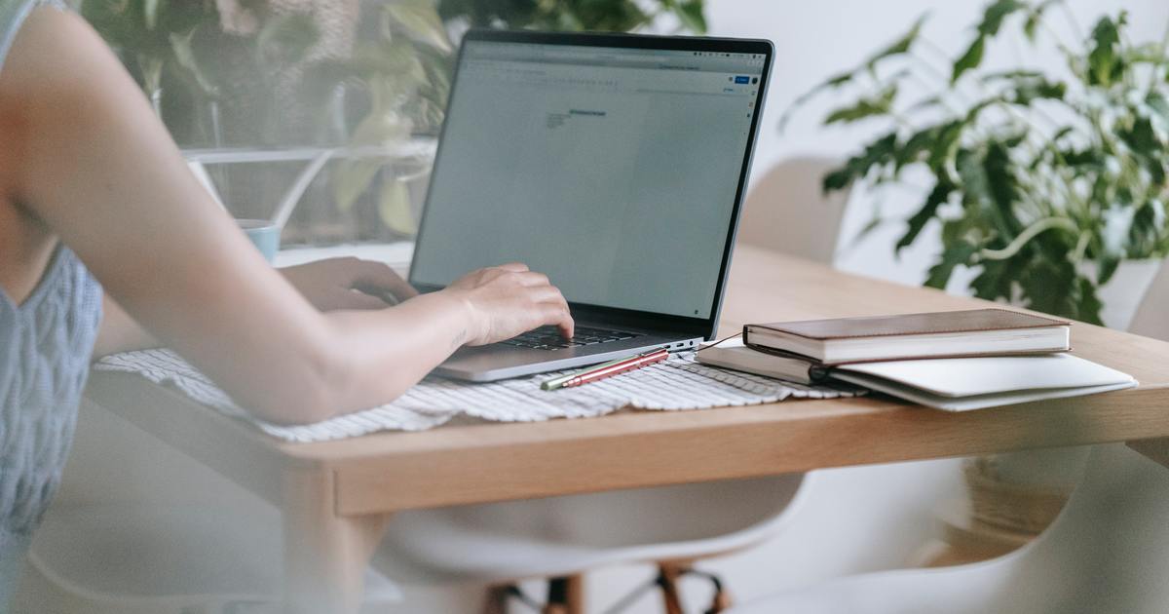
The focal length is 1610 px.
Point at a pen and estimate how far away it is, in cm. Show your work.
Position in the image: (606, 369)
Edges: (540, 387), (668, 352)
Apparent size = sqrt((668 - 540)^2 + (387 - 352)^2) = 133 px
Physical size: about 7.2 cm
Distance = focal length * physical size / apparent size = 1610 * 7.2 / 133 = 87.2 cm
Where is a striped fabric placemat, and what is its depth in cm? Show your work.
Position in the image: (497, 397)
Edges: (94, 367), (859, 391)
Apparent size = sqrt((859 - 94)^2 + (391 - 367)^2) = 765 px
Physical size: about 39.2 cm
Distance = focal length * physical size / apparent size = 1610 * 39.2 / 765 = 82.5 cm
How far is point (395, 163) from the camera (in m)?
1.371
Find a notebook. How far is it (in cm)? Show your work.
Position in the image: (939, 374)
Edges: (697, 357), (1135, 385)
Apparent size = sqrt((1135 - 697)^2 + (385 - 357)^2) = 439 px
Physical size: about 23.0 cm
Distance = focal length * physical size / apparent size = 1610 * 23.0 / 439 = 84.4 cm
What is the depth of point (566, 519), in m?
1.194
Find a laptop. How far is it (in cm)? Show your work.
Position in the image: (595, 185)
Edges: (444, 374), (707, 37)
Apparent size = sqrt((707 - 444)^2 + (374 - 37)^2) = 427 px
Physical size: about 28.1 cm
Distance = focal length * physical size / apparent size = 1610 * 28.1 / 427 = 106.0 cm
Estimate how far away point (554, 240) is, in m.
1.080
